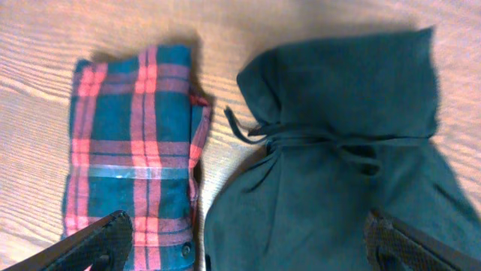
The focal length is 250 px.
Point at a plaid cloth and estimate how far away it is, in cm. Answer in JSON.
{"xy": [140, 114], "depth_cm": 25.3}
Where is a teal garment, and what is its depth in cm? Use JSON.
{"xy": [340, 93], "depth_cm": 24.1}
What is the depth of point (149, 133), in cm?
24.9
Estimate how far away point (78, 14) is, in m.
0.33
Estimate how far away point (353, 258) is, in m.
0.23
